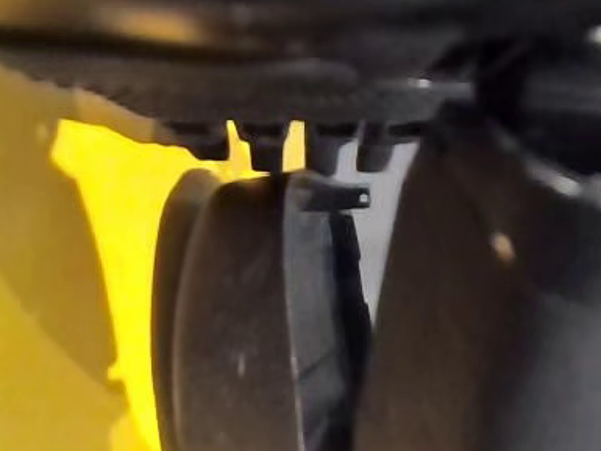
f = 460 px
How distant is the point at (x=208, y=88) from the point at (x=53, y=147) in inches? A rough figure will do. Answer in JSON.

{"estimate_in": 2}

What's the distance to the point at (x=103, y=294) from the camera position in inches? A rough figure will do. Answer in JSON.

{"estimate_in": 4}

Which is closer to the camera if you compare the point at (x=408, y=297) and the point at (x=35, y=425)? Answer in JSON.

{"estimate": "point at (x=408, y=297)"}

